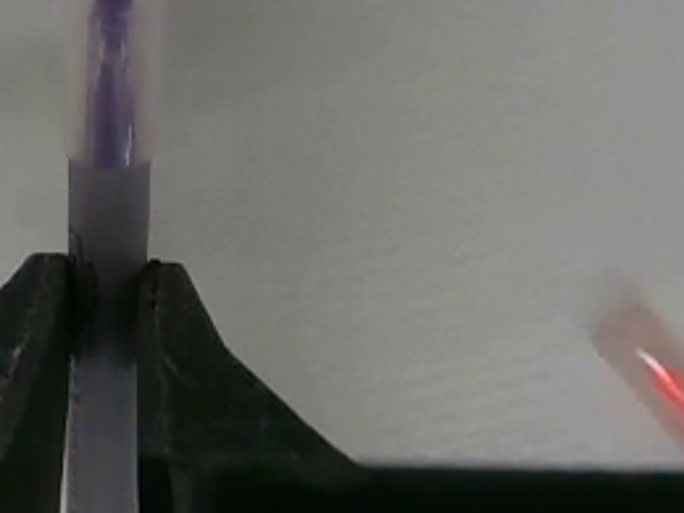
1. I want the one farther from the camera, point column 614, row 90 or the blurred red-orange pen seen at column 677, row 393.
The blurred red-orange pen seen at column 677, row 393
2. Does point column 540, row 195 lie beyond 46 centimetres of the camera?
No
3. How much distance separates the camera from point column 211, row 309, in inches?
7.3 inches
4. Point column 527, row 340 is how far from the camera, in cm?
20.7 centimetres
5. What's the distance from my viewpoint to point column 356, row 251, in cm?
18.7 centimetres
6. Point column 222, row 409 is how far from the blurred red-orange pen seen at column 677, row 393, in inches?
6.0 inches
